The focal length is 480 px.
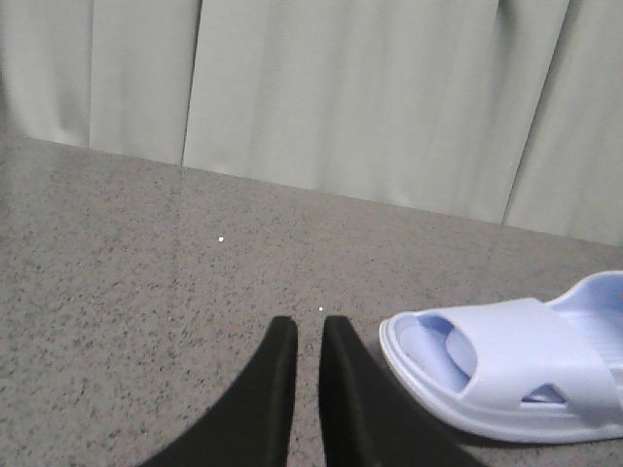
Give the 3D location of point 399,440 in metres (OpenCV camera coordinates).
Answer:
(0.012, 0.032, 0.068)

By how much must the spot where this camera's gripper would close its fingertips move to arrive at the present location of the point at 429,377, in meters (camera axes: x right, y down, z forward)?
(0.066, 0.058, 0.151)

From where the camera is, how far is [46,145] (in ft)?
1.958

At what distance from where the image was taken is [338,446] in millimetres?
85

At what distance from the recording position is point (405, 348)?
11.22 inches

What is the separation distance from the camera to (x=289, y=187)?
2.056 ft

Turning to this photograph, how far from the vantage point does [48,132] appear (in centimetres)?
61.3

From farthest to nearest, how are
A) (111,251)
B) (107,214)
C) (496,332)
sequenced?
1. (107,214)
2. (111,251)
3. (496,332)

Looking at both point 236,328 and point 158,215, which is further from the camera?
point 158,215

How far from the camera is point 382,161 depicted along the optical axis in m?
0.626

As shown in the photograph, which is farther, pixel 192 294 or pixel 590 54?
pixel 590 54

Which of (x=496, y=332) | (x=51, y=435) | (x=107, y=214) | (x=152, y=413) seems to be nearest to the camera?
(x=51, y=435)

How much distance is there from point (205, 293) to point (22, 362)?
0.419 feet

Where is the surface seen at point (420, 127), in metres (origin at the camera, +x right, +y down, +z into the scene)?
(0.137, -0.109, 0.609)

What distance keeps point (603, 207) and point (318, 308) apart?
481 millimetres

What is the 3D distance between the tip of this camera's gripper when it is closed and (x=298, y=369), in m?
0.203

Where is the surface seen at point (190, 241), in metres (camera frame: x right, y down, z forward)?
(-0.112, 0.025, 0.440)

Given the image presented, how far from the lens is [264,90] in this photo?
0.585 meters

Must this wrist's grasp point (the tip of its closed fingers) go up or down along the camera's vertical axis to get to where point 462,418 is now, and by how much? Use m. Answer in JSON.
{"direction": "down", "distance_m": 0.077}

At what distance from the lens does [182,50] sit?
1.866ft

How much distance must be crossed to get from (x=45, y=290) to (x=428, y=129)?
1.507ft

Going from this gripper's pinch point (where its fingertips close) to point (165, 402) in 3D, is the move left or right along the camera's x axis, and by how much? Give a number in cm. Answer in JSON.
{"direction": "left", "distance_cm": 7.9}

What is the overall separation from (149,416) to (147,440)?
0.049 ft

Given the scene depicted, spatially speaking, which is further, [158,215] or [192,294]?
[158,215]

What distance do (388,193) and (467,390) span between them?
1.317 ft

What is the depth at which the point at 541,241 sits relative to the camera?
62.1cm

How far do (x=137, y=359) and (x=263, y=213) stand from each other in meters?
0.261
